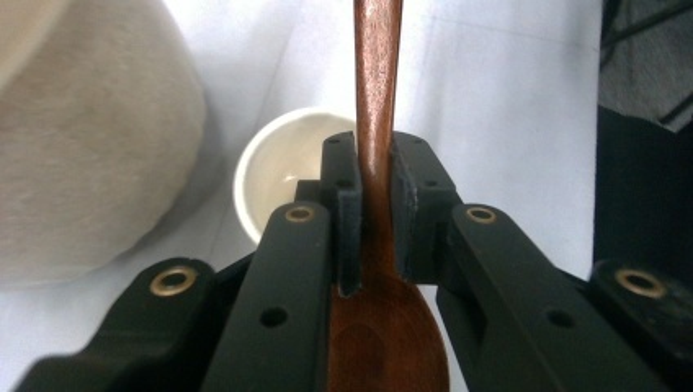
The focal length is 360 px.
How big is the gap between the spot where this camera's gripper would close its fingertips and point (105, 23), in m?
0.094

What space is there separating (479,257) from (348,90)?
176 millimetres

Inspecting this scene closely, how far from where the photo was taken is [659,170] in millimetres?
278

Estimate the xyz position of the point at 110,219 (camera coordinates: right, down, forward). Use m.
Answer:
(-0.098, 0.010, 0.146)

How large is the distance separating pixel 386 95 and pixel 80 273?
169mm

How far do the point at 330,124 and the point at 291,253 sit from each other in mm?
86

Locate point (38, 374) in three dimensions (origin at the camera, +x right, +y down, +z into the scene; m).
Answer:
(-0.038, 0.022, 0.043)

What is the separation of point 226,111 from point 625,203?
297 millimetres

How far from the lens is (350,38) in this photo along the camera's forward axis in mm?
234

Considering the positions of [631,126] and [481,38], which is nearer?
[481,38]

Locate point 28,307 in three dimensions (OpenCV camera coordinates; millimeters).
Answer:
(-171, 60, 189)

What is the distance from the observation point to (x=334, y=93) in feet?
0.728

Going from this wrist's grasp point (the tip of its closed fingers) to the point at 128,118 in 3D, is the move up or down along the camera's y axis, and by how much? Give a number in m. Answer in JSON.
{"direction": "up", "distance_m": 0.024}

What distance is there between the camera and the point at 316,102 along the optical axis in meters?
0.221

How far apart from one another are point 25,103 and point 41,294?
5.93 inches

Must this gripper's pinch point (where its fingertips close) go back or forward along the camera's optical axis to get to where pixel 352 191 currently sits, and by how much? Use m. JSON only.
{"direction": "back", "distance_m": 0.022}

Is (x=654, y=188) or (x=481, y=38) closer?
(x=481, y=38)

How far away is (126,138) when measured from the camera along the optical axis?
0.433 ft

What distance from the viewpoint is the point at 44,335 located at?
7.29 inches

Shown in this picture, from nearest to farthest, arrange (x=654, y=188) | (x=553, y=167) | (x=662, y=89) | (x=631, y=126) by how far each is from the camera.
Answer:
(x=553, y=167), (x=654, y=188), (x=631, y=126), (x=662, y=89)

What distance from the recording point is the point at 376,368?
9.9 centimetres

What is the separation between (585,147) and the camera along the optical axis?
20.8 centimetres

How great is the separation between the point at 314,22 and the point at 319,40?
15 millimetres

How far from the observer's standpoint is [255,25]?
0.785ft

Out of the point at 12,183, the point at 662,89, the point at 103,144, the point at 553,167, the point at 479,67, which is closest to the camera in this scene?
the point at 12,183

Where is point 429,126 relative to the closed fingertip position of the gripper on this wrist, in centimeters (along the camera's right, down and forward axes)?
(4.5, -3.7, 10.6)

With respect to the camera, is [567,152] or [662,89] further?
[662,89]
